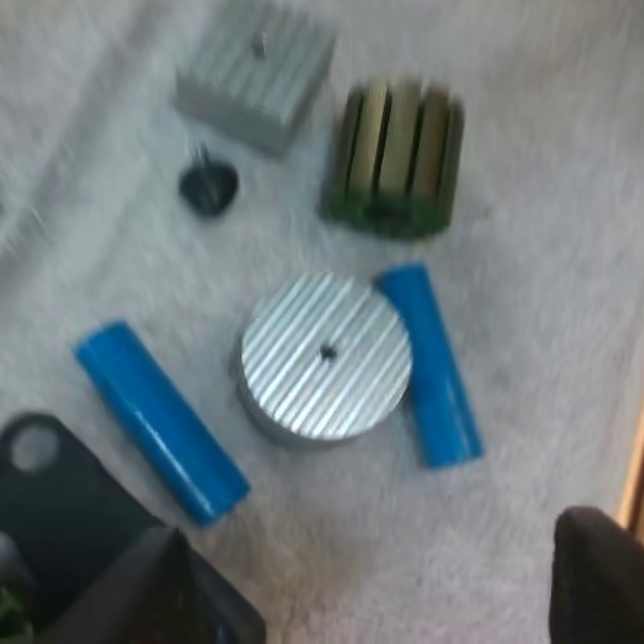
Input: Would the blue cylinder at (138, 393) be narrow enough to fit between fingers spread 30 mm apart? Return a boolean.
Output: True
Input: Which way must the round ribbed metal disc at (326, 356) move to reach the blue cylinder, left or right?
Output: Left
Input: width of the round ribbed metal disc more than 80 mm? Return a boolean.
Output: False
